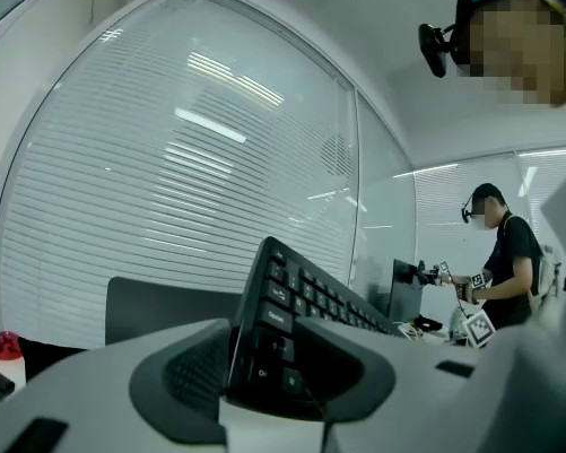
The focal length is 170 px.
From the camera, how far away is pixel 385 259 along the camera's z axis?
102.1 cm

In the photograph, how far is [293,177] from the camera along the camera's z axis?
0.574 m

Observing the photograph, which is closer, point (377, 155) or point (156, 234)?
point (156, 234)

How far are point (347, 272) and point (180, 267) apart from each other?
677 mm

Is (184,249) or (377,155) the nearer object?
(184,249)

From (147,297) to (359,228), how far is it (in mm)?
860

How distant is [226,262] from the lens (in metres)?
0.410

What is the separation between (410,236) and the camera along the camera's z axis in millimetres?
1382

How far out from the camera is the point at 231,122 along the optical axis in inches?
17.45

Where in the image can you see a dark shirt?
[507,267]

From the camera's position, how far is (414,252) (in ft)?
4.711

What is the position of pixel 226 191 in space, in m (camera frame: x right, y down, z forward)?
(-0.145, -0.093, 0.424)

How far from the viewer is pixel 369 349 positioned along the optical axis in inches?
2.01

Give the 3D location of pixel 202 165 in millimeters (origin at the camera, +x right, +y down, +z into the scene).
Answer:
(-198, -157, 388)

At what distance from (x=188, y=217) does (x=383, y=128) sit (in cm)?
154.8

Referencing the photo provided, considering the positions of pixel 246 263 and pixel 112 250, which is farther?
pixel 246 263

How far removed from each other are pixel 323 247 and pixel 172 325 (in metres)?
0.551

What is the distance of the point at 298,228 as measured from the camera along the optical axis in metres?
0.574
